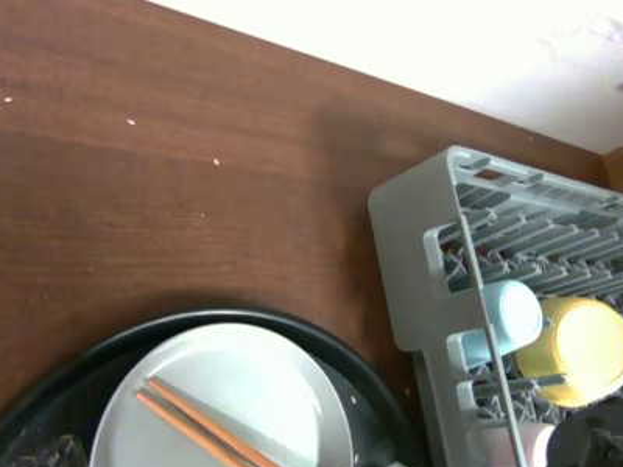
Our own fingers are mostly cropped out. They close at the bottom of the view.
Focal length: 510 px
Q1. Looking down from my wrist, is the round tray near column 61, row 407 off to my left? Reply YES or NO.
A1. YES.

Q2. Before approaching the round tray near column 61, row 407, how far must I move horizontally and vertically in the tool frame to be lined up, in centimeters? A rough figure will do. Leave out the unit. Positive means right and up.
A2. [-16, -13]

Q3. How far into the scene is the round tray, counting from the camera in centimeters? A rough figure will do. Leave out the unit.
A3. 30

